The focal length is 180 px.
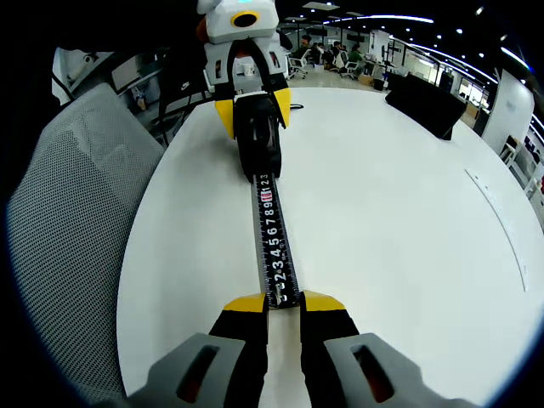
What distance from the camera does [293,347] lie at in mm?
100

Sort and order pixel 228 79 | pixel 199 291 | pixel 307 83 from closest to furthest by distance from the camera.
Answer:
1. pixel 199 291
2. pixel 228 79
3. pixel 307 83

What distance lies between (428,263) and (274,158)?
0.638ft

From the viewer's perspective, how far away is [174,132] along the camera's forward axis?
1.156m

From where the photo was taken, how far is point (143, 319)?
107 millimetres

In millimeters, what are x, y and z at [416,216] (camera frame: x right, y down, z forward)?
(157, 9, 161)

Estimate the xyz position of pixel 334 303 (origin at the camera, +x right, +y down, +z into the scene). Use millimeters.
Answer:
(30, 52, 86)

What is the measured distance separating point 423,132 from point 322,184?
35.2 centimetres

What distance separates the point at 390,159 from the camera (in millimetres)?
225

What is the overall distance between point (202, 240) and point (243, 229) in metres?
0.042

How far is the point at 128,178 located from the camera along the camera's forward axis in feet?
0.673

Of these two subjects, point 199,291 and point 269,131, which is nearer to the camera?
point 199,291

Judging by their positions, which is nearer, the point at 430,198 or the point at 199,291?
the point at 199,291

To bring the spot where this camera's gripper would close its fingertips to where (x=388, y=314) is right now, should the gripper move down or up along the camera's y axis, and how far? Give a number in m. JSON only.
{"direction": "down", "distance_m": 0.023}

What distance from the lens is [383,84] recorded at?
313.9 centimetres

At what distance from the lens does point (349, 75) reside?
3.757m

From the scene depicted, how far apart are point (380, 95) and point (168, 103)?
1.079 meters

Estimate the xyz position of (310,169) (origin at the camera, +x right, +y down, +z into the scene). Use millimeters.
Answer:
(39, -47, 214)

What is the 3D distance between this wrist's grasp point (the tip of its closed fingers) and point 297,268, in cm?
2.2

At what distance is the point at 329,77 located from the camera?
12.106ft

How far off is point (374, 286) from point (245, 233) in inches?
4.85

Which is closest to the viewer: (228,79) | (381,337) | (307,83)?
(381,337)

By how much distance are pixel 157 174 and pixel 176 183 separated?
59 millimetres

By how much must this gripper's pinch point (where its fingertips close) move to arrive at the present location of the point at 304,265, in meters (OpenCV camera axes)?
(0.017, -0.015, 0.015)

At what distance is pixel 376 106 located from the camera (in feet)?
1.234

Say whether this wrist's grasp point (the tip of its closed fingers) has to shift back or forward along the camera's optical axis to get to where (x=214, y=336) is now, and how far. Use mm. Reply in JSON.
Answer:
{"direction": "back", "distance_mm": 69}

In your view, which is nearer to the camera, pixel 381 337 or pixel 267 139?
pixel 381 337
